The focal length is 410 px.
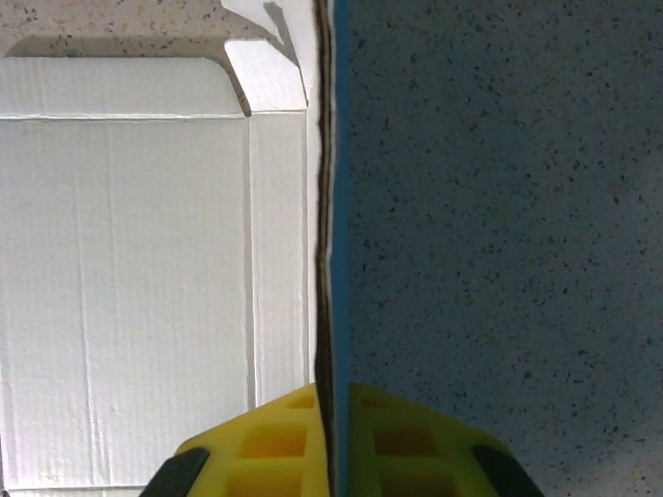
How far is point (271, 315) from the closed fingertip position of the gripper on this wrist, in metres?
0.12

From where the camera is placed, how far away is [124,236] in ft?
0.66

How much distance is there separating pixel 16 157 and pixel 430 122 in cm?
20.4

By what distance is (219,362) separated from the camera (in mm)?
208

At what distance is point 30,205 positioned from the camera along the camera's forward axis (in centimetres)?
19.8

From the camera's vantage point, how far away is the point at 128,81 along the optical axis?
194mm

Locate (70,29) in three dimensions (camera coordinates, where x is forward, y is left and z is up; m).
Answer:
(0.191, 0.125, 0.107)

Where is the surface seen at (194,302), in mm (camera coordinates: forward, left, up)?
(205, 70, -25)

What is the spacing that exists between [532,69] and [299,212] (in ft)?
0.45

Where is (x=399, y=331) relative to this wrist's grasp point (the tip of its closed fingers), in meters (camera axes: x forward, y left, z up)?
(0.117, -0.033, -0.006)

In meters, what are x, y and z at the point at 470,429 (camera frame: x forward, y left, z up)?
(0.068, -0.023, -0.030)

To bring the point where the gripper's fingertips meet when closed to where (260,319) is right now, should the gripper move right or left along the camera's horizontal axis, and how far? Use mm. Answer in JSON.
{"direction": "left", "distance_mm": 38}

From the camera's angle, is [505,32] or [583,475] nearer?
[505,32]

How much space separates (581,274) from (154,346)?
224 millimetres

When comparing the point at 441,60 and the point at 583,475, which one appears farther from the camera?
the point at 583,475

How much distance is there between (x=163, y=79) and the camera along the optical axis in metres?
0.20

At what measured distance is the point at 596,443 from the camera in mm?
218

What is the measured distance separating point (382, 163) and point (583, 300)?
12.8 centimetres

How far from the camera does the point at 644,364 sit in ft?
0.70

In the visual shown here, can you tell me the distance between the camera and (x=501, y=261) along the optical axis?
208mm

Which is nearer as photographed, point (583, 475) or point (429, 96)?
point (429, 96)

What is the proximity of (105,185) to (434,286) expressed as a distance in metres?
0.17

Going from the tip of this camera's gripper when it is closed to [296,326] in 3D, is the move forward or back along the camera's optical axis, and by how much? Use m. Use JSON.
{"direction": "forward", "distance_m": 0.114}

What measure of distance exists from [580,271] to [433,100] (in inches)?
4.59

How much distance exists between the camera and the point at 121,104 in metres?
0.20
